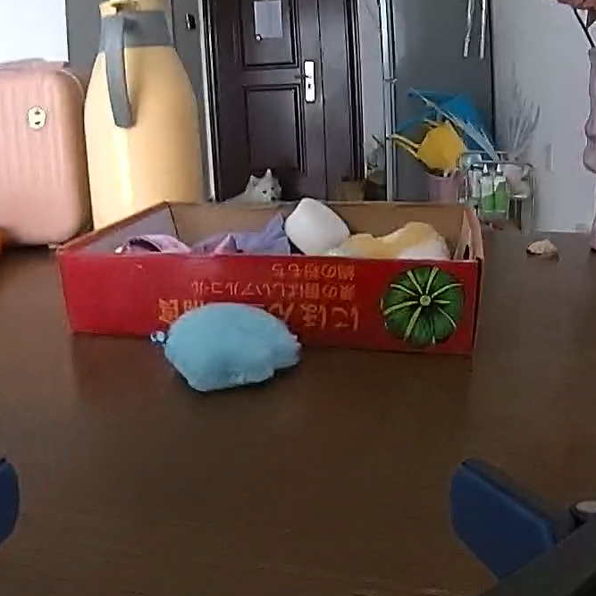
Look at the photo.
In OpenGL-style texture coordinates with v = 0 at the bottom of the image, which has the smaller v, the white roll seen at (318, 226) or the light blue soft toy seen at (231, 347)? the light blue soft toy
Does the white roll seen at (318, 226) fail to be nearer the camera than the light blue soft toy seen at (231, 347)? yes
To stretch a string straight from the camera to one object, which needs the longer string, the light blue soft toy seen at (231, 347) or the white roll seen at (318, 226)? the white roll
